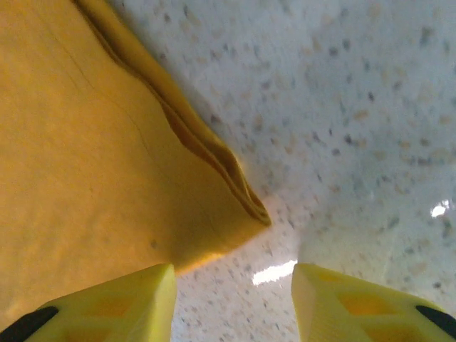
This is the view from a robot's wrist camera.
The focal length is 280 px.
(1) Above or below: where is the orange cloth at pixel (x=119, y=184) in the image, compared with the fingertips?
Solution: above
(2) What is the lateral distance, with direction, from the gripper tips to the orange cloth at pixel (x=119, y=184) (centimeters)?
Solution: left by 4.5 cm
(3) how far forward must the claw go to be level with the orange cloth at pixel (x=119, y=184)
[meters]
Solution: ~0.028 m
